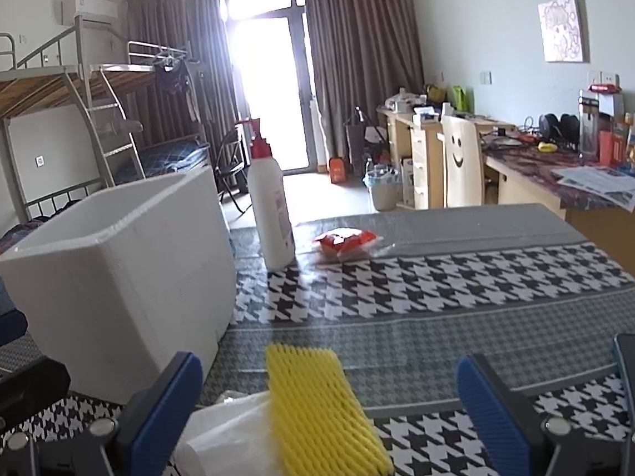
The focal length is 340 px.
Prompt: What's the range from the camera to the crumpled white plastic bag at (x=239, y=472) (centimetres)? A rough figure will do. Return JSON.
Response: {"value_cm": 15}

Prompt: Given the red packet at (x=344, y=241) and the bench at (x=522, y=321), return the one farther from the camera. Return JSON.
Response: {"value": "red packet"}

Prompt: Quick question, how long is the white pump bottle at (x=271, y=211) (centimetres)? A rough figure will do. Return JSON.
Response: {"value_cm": 19}

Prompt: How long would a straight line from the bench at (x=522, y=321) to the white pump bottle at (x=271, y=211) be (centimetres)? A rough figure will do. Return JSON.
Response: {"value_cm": 31}

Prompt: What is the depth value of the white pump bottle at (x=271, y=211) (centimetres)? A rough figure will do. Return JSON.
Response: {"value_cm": 41}

